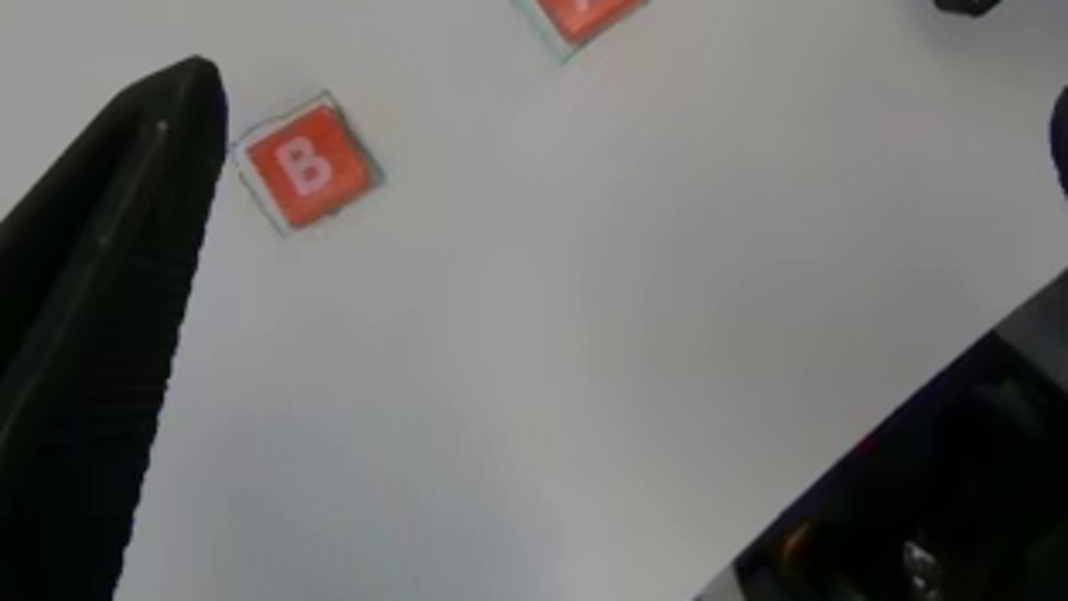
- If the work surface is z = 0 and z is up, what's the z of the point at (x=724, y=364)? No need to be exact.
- 0 cm
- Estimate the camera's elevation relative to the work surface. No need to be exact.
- 37 cm
